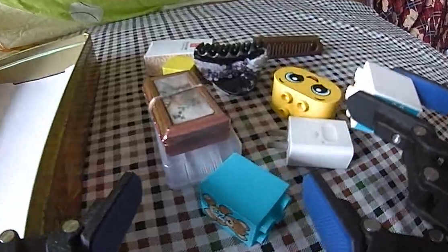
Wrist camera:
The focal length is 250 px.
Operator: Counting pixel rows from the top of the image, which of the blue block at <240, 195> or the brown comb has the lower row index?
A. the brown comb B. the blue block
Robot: A. the brown comb
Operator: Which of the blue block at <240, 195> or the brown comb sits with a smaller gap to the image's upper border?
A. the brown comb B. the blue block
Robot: A. the brown comb
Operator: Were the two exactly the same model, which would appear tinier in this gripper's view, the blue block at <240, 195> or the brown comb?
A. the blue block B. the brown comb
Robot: B. the brown comb
